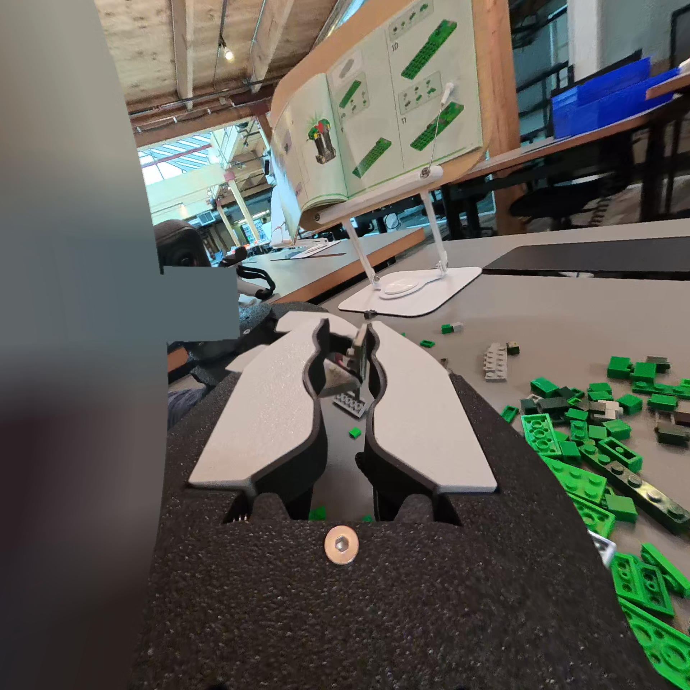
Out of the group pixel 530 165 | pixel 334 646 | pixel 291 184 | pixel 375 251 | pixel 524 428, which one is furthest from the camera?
pixel 530 165

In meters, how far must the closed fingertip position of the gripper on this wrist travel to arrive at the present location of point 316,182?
0.37

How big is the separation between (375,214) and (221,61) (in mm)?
4182

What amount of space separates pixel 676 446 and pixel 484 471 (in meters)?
0.17

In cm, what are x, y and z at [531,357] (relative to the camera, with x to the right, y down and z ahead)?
(16.4, 1.1, 25.5)

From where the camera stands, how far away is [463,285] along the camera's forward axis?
1.413 ft

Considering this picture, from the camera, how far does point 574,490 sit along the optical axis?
14.9 cm

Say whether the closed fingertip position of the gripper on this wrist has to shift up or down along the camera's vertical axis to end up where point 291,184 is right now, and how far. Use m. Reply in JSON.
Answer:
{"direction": "up", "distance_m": 0.250}

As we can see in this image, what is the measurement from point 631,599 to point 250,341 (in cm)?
22.9

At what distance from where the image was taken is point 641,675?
1.57 inches

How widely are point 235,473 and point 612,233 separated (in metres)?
0.56

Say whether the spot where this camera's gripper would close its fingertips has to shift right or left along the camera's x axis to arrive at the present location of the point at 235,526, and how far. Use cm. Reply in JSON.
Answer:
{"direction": "left", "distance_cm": 2.0}

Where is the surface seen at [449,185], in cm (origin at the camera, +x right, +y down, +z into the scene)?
(68.2, -103.5, 188.5)

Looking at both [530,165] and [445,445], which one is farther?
[530,165]

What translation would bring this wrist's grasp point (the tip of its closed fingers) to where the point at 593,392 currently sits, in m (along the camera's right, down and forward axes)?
(0.165, 0.042, 0.049)

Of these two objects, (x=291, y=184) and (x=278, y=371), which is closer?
(x=278, y=371)

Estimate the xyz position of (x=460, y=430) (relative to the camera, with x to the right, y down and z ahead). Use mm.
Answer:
(30, 22, 75)

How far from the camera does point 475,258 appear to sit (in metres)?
0.53

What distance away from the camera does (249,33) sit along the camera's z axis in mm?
4147

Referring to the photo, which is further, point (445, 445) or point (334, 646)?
point (445, 445)

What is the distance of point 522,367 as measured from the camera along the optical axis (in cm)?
24.9

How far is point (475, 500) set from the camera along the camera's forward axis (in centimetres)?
6.0

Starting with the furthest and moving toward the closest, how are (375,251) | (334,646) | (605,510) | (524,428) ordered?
(375,251) → (524,428) → (605,510) → (334,646)

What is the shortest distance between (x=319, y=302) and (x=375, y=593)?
2.126 ft

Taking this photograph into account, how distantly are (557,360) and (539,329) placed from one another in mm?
53

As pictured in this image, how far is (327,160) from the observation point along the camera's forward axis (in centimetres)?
42.6

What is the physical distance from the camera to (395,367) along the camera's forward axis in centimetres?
9.7
